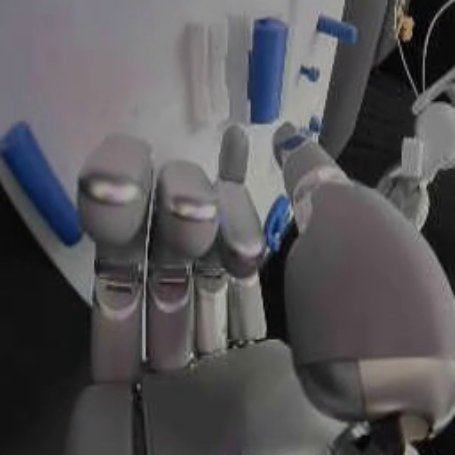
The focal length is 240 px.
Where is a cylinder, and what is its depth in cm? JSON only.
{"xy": [265, 70], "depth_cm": 15.0}
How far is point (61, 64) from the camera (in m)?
0.071
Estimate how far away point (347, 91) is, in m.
0.491
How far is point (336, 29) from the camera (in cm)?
21.6
